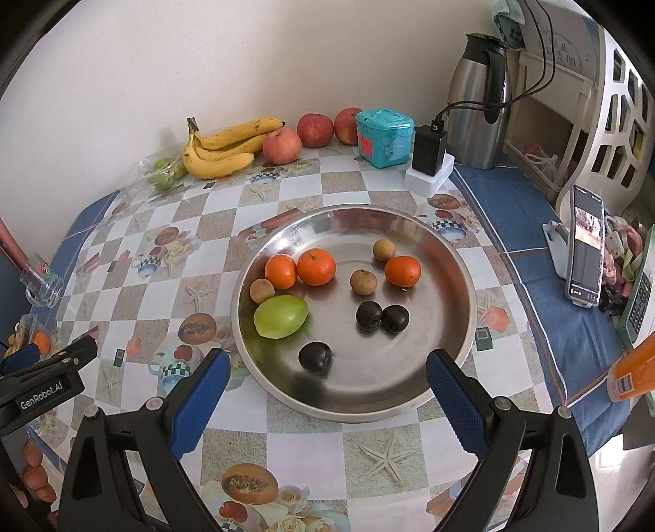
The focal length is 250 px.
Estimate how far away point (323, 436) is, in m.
0.185
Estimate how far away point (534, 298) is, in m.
0.229
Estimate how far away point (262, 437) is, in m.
0.187
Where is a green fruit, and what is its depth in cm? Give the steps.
Pixel: (281, 316)
Edges: (254, 323), (308, 309)
Span in the image = √((308 − 254)² + (323 − 309)²) = 56 px
Actual span ≈ 5.2 cm
Depth = focal length × actual span ÷ span in the image = 250 × 5.2 ÷ 56 = 23.2 cm
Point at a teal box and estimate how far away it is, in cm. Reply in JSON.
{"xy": [385, 131], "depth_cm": 32.9}
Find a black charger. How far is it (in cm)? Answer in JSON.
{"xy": [428, 139], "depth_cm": 27.8}
